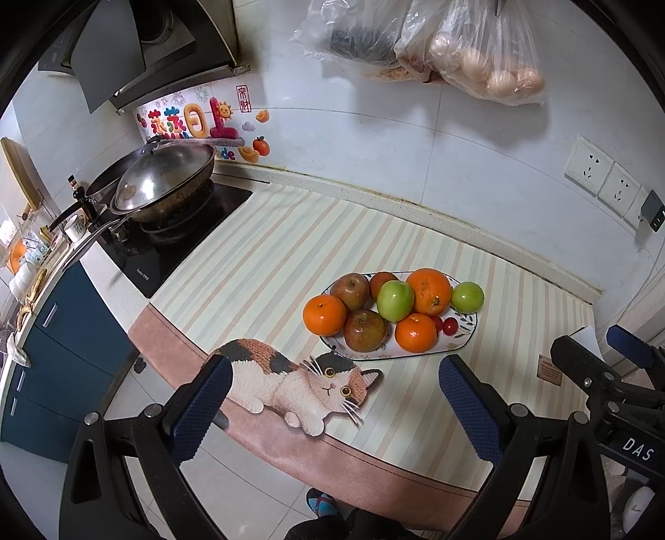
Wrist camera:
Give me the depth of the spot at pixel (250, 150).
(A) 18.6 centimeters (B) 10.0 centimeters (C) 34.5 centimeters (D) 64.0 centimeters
(D) 64.0 centimeters
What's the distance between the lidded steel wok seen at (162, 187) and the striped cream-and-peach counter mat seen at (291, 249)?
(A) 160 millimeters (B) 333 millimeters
(B) 333 millimeters
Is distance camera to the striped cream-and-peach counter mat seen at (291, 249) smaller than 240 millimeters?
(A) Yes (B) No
(B) No
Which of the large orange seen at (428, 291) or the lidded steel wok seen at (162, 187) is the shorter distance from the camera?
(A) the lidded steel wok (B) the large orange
(B) the large orange
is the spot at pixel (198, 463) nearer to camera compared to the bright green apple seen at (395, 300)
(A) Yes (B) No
(B) No
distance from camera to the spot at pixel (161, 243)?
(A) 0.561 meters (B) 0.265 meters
(A) 0.561 meters
